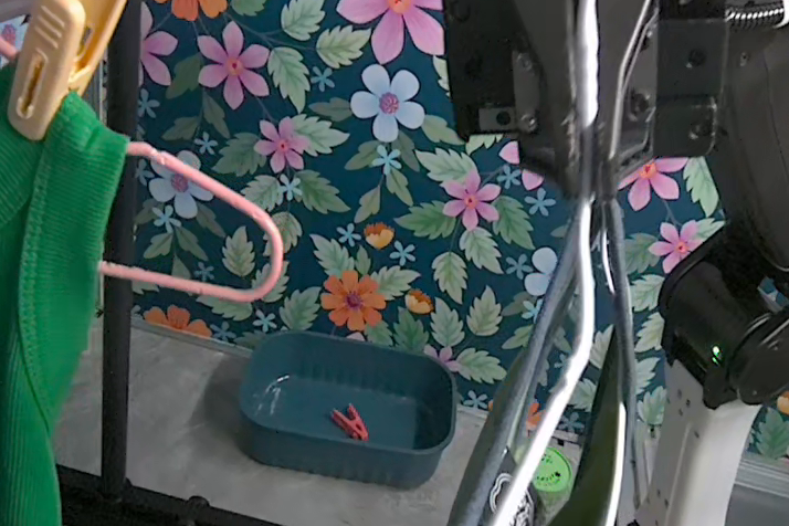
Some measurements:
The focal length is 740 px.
1. For a two-finger grasp, how wide is the teal bin? Tell me briefly.
17.3 cm wide.
2. How far does the teal bin lie from the point of view of this shot? Tell me briefly.
It's roughly 96.2 cm from the lens.
3. Quick question, how long is the teal bin? Tell me briefly.
It's about 25.8 cm long.
4. how far the tan clothespin seen at (72,22) from the teal bin seen at (307,372)
Tell me briefly.
approx 80.0 cm
5. Can you tell how far the tan clothespin seen at (72,22) is from the camera? Tell me briefly.
The tan clothespin seen at (72,22) sits about 20.9 cm away.
